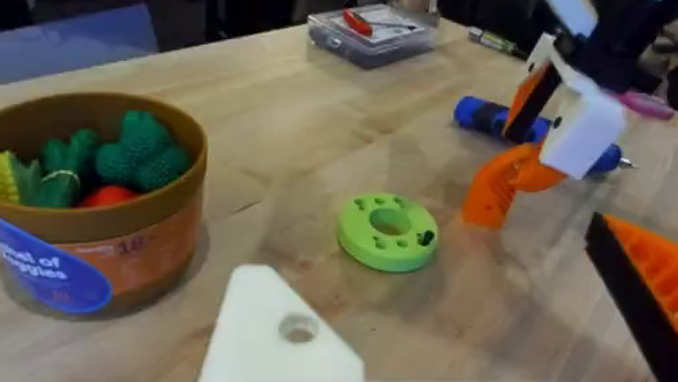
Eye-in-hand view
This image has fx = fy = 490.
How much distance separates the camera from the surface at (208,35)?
2.823 metres

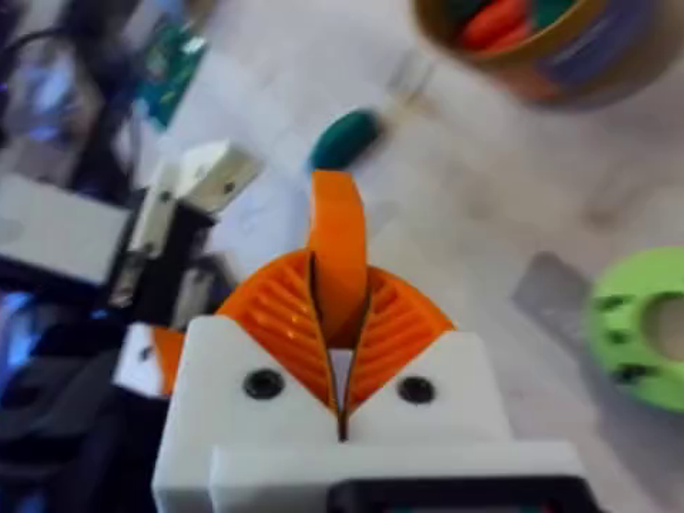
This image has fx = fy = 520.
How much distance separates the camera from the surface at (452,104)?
0.452 metres

